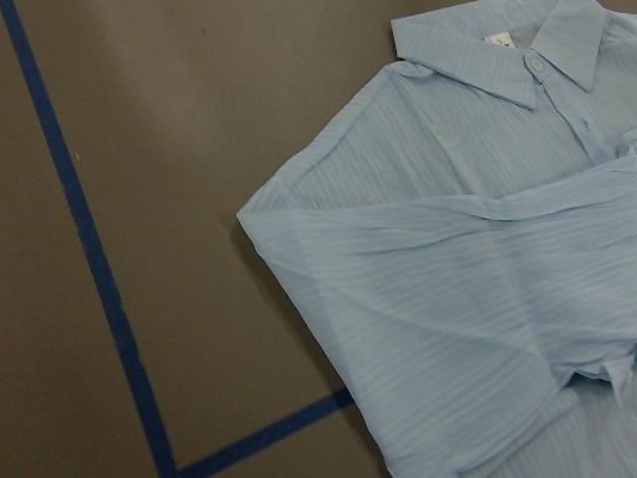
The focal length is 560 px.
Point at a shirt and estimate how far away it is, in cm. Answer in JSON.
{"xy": [476, 241], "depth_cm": 38.7}
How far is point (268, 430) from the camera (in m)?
0.305
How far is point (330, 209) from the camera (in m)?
0.372
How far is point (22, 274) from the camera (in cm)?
31.2
